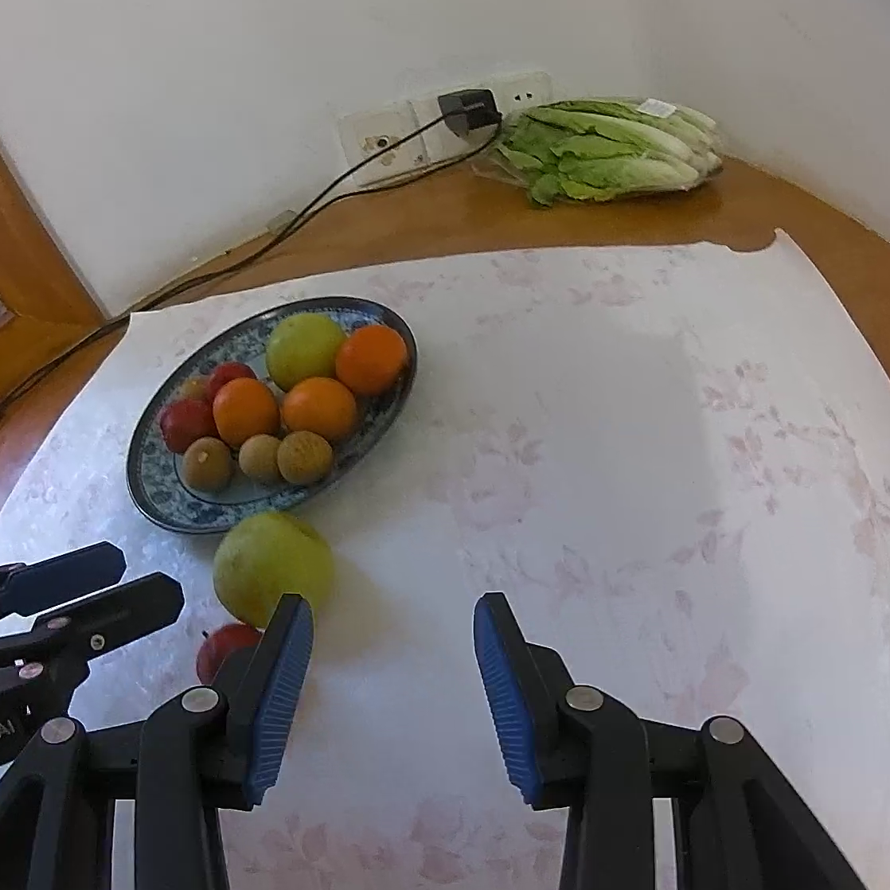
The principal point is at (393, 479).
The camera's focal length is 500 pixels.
### With axes x right, y down, z forward, give the vector in cm that goes from the camera to the green apple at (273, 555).
(-4.1, 2.4, 16.4)

### What is the position of the black plug expressed in the camera frame? Axes: x right, y down, z forward. Answer in cm.
(7.8, -37.0, 38.2)

